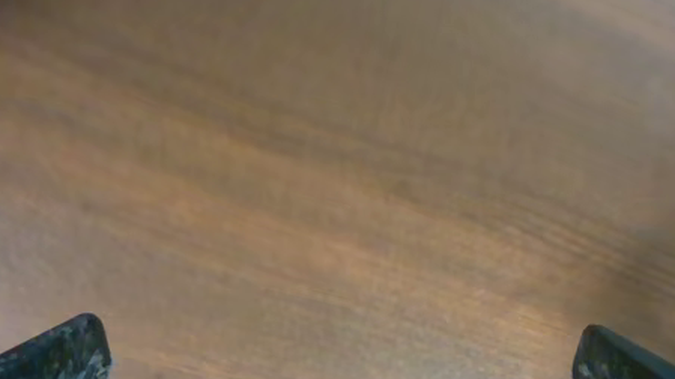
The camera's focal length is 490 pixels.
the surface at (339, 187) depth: 39.4 cm
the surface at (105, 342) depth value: 9.6 cm
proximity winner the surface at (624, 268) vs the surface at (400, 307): The surface at (400, 307)
